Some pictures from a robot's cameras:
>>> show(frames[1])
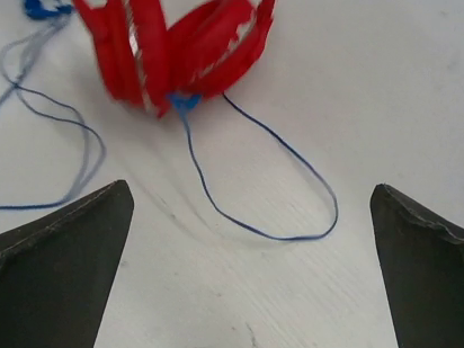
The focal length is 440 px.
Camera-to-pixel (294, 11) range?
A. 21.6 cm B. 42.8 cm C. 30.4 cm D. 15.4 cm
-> B
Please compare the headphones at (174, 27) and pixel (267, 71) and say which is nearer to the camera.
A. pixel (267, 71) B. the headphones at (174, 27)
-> B
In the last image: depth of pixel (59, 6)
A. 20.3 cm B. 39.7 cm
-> B
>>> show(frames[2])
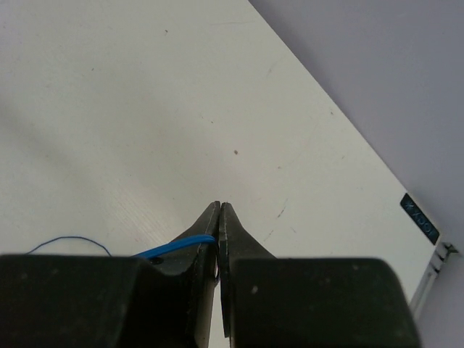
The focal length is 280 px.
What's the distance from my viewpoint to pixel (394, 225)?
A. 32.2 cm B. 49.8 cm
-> B
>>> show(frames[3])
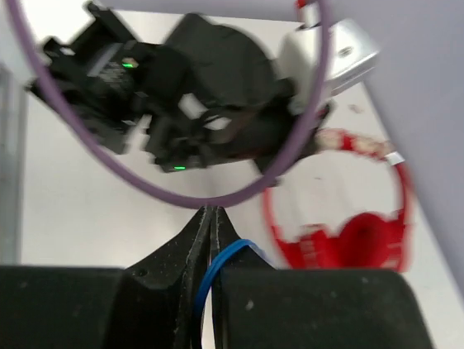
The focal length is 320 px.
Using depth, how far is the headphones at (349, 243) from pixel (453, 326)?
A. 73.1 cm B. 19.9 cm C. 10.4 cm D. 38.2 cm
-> D
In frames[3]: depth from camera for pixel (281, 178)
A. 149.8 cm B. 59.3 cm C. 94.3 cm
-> B
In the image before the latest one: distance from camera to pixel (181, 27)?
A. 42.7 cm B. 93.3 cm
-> A
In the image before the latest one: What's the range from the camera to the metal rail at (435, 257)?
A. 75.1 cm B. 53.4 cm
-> B
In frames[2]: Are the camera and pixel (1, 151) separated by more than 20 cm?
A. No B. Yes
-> B
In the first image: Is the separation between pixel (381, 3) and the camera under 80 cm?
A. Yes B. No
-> A
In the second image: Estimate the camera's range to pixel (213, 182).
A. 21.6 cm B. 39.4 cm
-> B
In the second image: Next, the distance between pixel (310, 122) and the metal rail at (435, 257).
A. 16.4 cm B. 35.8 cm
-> B
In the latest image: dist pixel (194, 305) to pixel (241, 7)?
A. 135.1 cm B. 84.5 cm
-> B
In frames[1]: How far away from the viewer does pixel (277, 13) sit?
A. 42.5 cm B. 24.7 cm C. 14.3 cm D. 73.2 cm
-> A
